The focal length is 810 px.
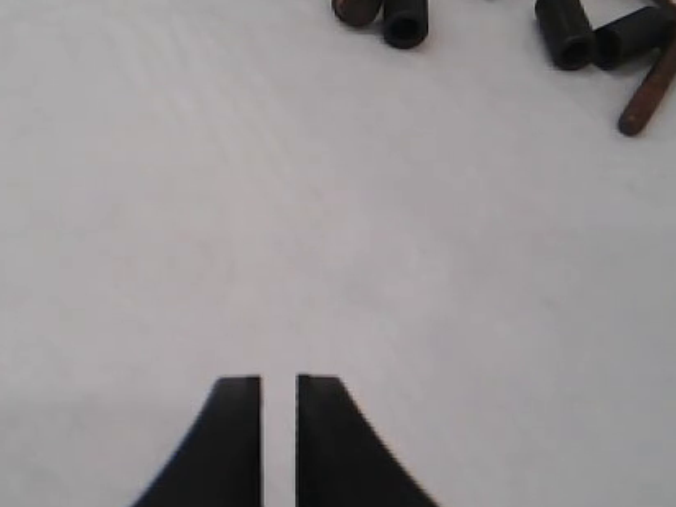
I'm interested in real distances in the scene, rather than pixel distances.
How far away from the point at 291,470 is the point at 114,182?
0.328 ft

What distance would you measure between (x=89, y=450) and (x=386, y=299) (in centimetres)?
9.2

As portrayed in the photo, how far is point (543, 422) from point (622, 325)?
4.7 cm

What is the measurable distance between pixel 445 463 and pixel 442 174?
102mm

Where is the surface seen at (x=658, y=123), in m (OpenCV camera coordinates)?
(0.120, -0.049, 0.318)

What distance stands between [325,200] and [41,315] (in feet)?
0.305

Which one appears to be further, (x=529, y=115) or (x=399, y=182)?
(x=529, y=115)

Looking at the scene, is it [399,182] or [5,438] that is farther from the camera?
[399,182]

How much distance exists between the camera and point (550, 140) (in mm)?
297

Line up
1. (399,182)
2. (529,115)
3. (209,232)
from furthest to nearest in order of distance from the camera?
(529,115)
(399,182)
(209,232)

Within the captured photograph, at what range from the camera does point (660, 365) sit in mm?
245

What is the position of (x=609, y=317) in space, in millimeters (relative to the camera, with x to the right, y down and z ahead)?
(80, 19, 252)

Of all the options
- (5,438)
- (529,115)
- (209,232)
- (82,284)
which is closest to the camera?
(5,438)

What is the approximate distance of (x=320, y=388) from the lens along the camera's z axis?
4.36 inches

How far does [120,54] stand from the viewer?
10.67 inches

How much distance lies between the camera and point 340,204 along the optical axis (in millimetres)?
253

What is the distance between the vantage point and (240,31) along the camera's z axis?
29.4cm

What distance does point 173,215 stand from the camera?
9.23 inches

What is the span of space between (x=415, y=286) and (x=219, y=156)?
0.074 m

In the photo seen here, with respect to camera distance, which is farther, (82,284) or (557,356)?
(557,356)

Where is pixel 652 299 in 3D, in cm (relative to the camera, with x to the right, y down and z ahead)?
(9.6, 1.4, 26.0)

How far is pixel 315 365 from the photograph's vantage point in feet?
0.709

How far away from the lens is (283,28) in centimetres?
30.1
